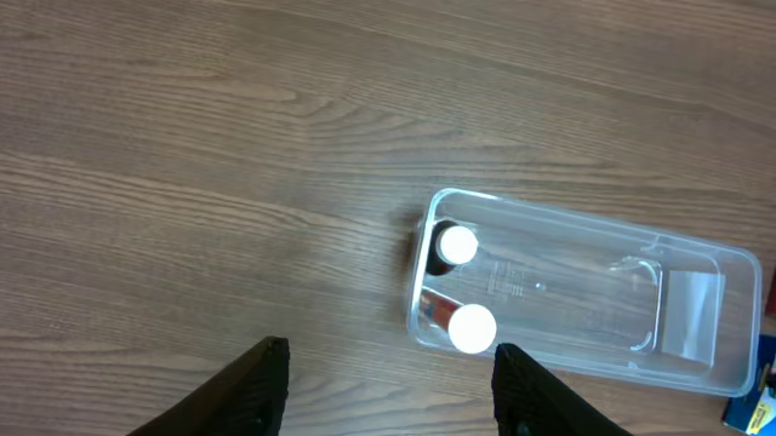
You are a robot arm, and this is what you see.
- What is the current distance between the fingertips and the white cap at <473, 321>? Give it in metres.
- about 0.193 metres
- Which way should I jog the tool to line it up with the container at <623, 300>, left or right?
- right
- Tool tip moves 0.2 metres along its heading. Still short of the container at <623, 300> afterwards?
- yes
